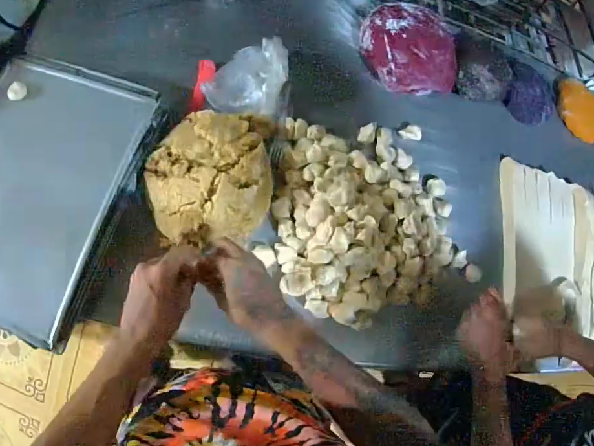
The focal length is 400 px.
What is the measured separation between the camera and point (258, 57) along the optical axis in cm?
71.4

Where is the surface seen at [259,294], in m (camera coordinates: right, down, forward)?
(-0.044, 0.086, 0.470)

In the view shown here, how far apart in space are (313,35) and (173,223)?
0.473 meters

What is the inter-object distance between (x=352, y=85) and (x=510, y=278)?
0.498 metres

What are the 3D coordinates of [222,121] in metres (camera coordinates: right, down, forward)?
(-0.117, -0.161, 0.612)

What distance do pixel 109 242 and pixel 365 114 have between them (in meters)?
0.535

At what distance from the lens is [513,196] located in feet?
2.441

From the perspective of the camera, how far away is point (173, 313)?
1.484 ft

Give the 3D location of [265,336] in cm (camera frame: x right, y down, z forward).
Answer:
(-3.5, 13.7, 46.8)

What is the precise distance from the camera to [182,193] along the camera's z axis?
590 mm

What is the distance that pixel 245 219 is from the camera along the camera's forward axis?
0.627 meters

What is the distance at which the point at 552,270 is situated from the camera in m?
0.723

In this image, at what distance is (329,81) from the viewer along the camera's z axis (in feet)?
2.453

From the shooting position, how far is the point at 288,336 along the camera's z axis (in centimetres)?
46.4

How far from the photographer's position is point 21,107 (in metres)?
0.556
